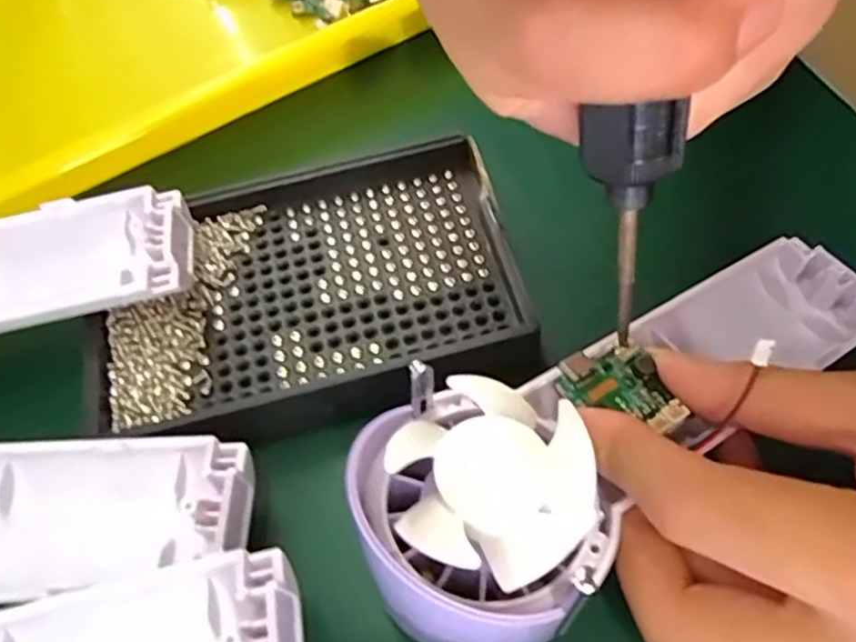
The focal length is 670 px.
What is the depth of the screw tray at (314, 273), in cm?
22.5
